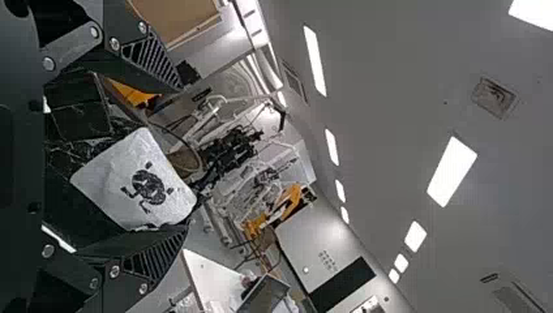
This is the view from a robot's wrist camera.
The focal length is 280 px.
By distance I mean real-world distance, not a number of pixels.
direct distance the point at <448, 67>–the point at <458, 31>:
0.3 metres
direct distance the point at <531, 58>–the point at <530, 218>:
1.4 metres
direct distance the point at <446, 81>–the point at <406, 101>:
0.6 metres
closer one (the point at <446, 81>, the point at <458, 31>):
the point at <458, 31>
larger camera distance the point at <531, 58> or the point at <530, 218>:
the point at <530, 218>
measured depth of the point at <485, 106>:
2.1 metres
